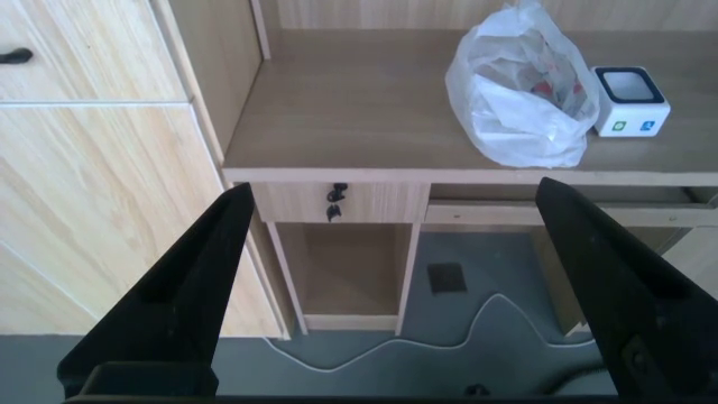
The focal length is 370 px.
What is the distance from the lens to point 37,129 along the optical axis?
47.6 centimetres

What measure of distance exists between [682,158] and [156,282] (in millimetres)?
729

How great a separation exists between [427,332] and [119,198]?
836mm

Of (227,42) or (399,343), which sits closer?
(227,42)

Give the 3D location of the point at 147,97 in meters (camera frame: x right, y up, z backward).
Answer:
(-0.257, 0.137, -0.444)

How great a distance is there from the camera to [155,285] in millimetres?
84

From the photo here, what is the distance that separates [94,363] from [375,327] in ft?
3.292

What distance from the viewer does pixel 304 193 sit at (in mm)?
580

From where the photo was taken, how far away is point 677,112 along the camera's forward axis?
63.5cm

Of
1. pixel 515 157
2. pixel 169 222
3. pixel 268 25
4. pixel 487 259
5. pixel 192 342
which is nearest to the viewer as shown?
pixel 192 342

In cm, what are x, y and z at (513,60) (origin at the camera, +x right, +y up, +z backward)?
(29.1, 28.2, -68.9)

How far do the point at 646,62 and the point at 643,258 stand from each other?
0.881 metres

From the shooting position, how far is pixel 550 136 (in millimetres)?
475

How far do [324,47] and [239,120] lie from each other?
10.69 inches

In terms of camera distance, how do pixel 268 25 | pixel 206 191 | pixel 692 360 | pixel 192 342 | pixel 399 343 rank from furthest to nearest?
pixel 399 343 → pixel 268 25 → pixel 206 191 → pixel 192 342 → pixel 692 360

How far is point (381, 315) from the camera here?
96.3 cm

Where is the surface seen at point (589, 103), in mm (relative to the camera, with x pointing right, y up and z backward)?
(344, 158, -545)

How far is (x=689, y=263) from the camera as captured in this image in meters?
0.745

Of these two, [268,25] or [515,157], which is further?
[268,25]

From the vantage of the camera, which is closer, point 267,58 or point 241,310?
point 267,58

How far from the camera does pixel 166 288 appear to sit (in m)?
0.085

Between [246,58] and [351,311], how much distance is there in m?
0.651

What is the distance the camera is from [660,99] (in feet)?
1.833
